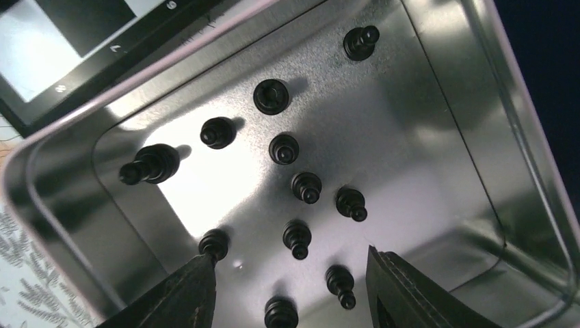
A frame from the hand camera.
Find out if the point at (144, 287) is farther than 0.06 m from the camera yes
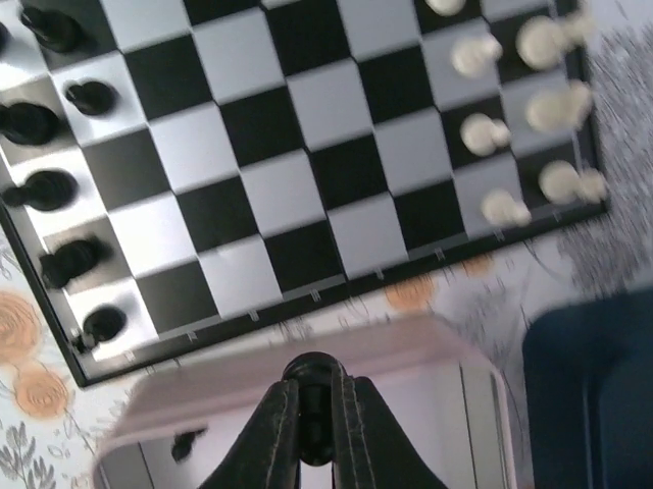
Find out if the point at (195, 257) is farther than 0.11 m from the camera yes
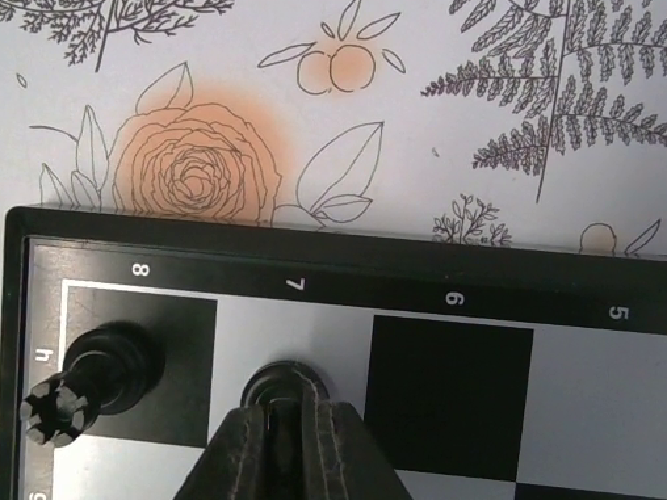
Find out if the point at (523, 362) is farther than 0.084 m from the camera yes
